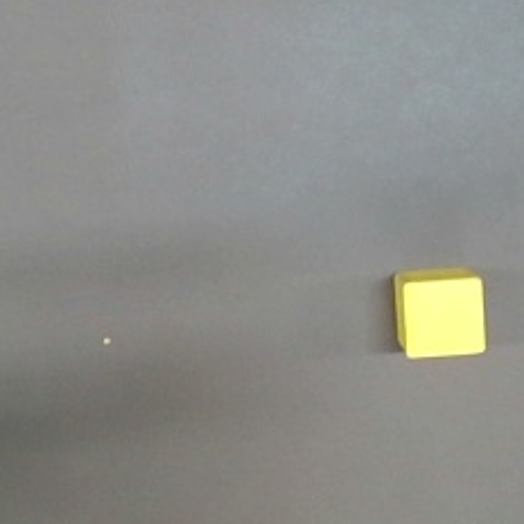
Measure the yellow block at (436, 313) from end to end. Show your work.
Actual span ≈ 5.5 cm
Endpoints: (396, 316), (484, 310)
Apparent span = √((484 - 396)² + (316 - 310)²) = 88 px
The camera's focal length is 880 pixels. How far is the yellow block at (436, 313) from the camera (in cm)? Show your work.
Depth = focal length · actual span / apparent span = 880 · 5.5 / 88 = 55.0 cm
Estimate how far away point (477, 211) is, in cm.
58.5
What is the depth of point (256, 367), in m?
0.602
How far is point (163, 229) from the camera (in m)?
0.593
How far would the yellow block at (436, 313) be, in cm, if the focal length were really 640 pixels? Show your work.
Depth = focal length · actual span / apparent span = 640 · 5.5 / 88 = 40.0 cm
